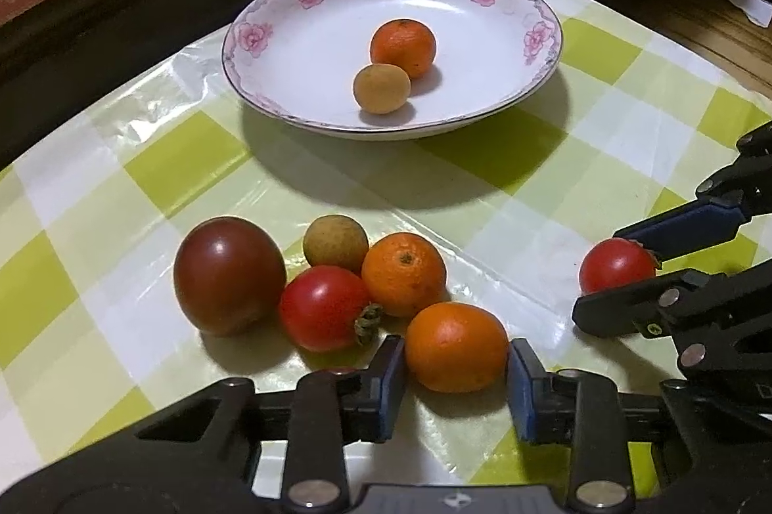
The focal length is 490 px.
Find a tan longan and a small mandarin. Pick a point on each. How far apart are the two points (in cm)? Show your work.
Tan longan: pixel (382, 89), depth ≈ 22.0 cm
Small mandarin: pixel (404, 48), depth ≈ 23.3 cm
Offset across the image ≈ 2.7 cm
Depth offset = 23.3 − 22.0 = 1.3 cm
Straight-line distance = √(offset across the image² + depth offset²) = √(2.7² + 1.3²) = 3.0 cm
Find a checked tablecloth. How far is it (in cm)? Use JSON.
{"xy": [92, 186], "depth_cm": 20.3}
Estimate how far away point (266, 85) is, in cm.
23.1
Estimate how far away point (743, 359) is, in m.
0.092
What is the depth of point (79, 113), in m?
0.222
